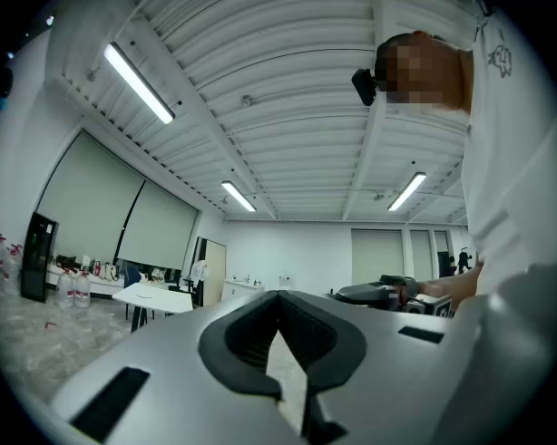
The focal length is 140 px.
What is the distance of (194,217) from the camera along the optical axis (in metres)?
3.978

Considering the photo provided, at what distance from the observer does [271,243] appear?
4.304 meters

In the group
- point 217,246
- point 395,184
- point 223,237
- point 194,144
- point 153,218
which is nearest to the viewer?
point 194,144

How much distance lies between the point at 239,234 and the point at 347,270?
3.672 m

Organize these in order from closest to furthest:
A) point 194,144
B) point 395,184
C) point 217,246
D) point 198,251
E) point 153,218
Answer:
point 194,144 → point 395,184 → point 153,218 → point 198,251 → point 217,246

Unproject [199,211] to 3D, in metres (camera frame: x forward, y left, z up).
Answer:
(4.107, 2.597, 0.364)

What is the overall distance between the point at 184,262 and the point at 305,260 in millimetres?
3585

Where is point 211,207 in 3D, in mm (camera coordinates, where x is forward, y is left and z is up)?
(4396, 2279, 503)

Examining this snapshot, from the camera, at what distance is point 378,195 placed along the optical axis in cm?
222.1

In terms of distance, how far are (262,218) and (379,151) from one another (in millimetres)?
3657

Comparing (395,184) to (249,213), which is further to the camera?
(249,213)

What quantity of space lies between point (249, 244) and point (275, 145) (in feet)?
10.802

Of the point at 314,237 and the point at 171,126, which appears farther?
the point at 314,237

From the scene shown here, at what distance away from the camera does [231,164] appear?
2.166 meters

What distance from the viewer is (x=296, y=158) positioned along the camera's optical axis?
2.217 m

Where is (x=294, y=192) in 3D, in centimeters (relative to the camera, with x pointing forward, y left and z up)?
(323.7, -38.2, 72.1)

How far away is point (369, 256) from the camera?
3534 mm

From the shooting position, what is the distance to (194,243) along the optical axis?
3725mm

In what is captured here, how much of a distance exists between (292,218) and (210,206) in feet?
9.120

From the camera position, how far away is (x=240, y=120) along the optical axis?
5.299 ft

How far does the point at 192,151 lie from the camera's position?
7.215ft

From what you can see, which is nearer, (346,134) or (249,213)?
(346,134)

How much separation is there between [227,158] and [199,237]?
2.908m
